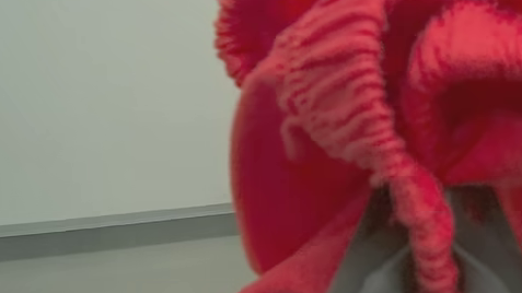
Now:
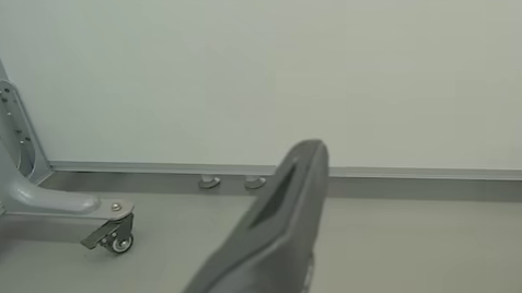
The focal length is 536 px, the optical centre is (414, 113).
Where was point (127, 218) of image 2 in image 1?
out of view
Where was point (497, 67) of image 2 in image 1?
[203, 96]
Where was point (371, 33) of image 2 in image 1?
[52, 67]
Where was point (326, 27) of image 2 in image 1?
out of view
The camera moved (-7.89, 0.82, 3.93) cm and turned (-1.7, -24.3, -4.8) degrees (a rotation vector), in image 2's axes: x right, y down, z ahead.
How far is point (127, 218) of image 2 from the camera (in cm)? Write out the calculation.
In image 1: out of view, so can't triangulate
Estimated depth ≈ 82.7 cm
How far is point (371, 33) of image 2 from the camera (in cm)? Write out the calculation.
In image 1: (52, 67)
Lens distortion: too large to triangulate
Estimated depth ≈ 78.1 cm
